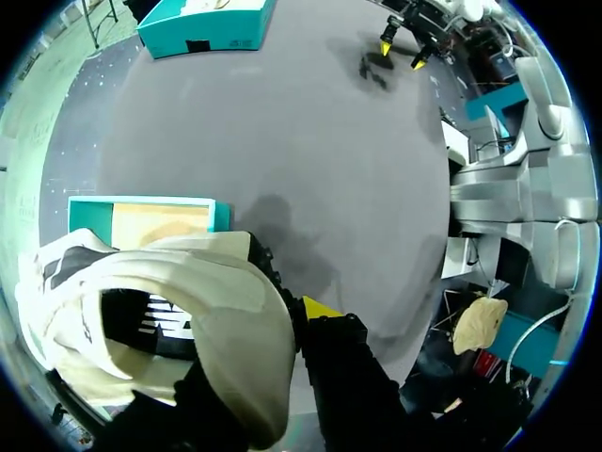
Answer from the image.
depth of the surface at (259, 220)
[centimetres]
37.7 cm
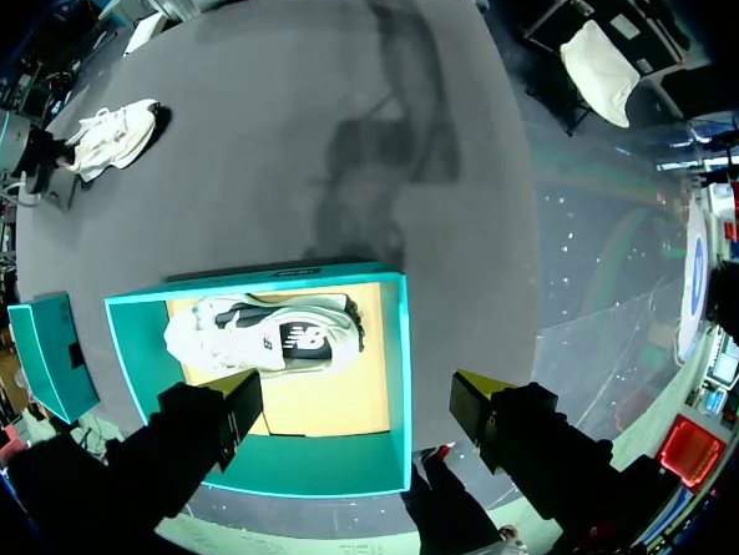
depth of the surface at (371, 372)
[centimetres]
38.6 cm
